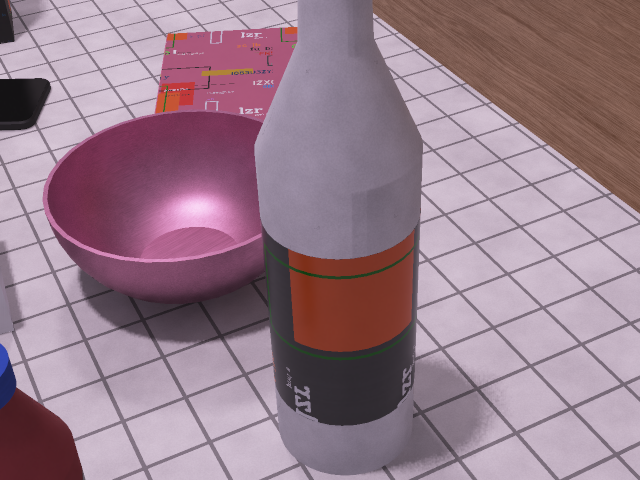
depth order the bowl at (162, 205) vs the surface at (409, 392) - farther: bowl at (162, 205)
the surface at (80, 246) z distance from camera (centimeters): 57.7
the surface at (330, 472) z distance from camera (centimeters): 52.5
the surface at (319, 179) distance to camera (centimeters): 41.0
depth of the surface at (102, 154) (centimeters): 68.2
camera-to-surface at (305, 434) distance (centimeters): 51.4
